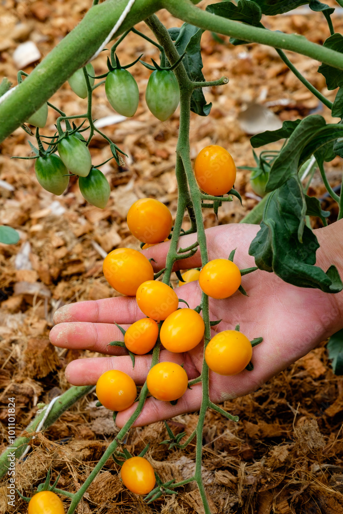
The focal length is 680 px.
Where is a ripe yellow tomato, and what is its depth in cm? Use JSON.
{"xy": [215, 170], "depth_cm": 43.5}
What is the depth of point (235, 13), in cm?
42.4
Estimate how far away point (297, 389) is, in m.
0.535
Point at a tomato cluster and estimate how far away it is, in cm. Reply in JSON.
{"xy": [168, 312], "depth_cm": 42.8}
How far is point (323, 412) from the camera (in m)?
0.518
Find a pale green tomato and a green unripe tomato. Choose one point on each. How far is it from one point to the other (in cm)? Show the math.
Pale green tomato: pixel (81, 80), depth ≈ 42.3 cm
Green unripe tomato: pixel (162, 94), depth ≈ 40.2 cm
Gap across the image ≈ 5.3 cm
Depth gap = 42.3 - 40.2 = 2.1 cm
Straight-line distance = sqrt(gap across the image^2 + depth gap^2) = sqrt(5.3^2 + 2.1^2) = 5.7 cm
